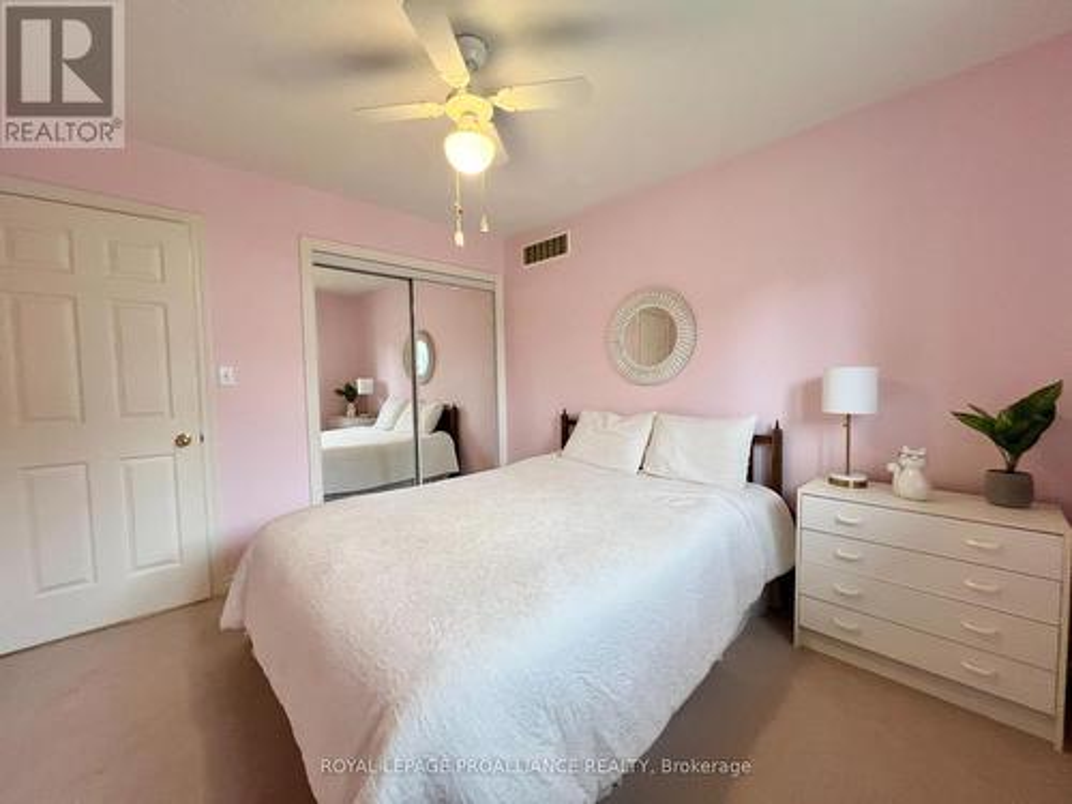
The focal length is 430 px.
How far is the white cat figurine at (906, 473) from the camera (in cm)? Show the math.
Edge pixels: (909, 446), (909, 500)
Real span ~ 22.1 cm
Span in the image = 500 - 446 = 54 px
Depth = focal length * real span / span in the image = 430 * 22.1 / 54 = 176.0 cm
